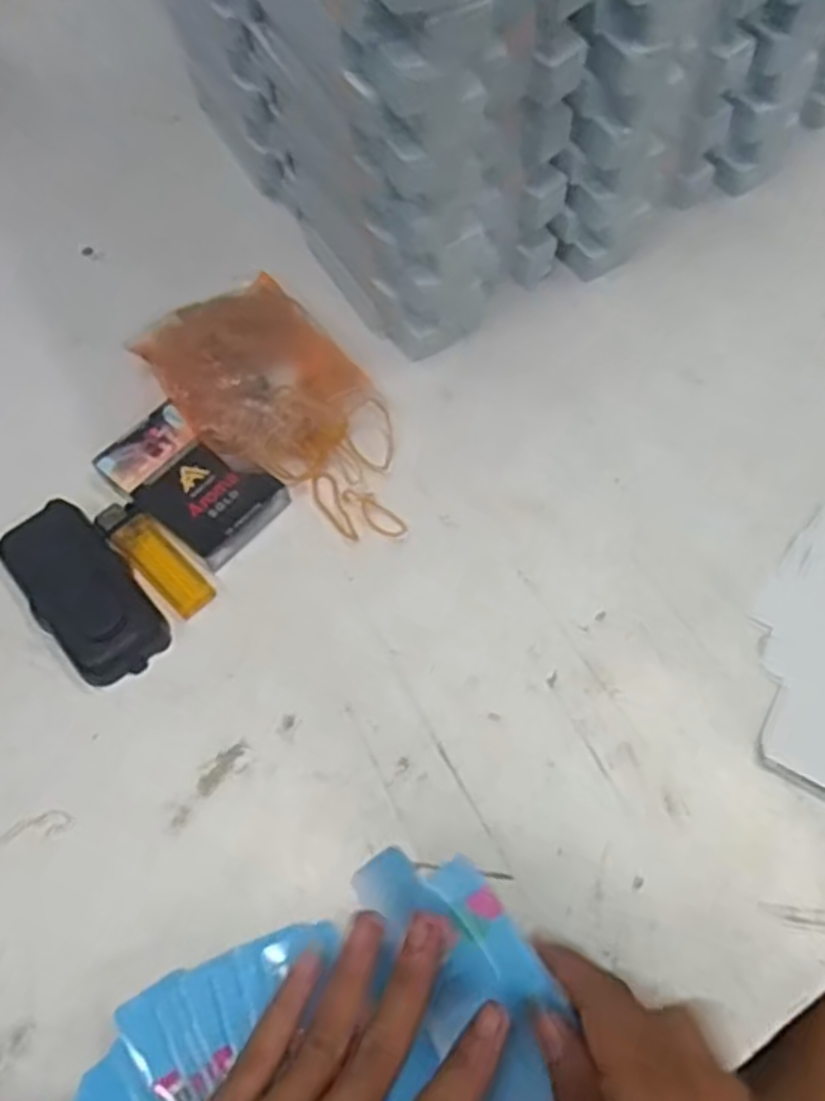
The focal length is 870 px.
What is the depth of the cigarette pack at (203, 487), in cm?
49.3
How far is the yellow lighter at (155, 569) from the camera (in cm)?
47.9
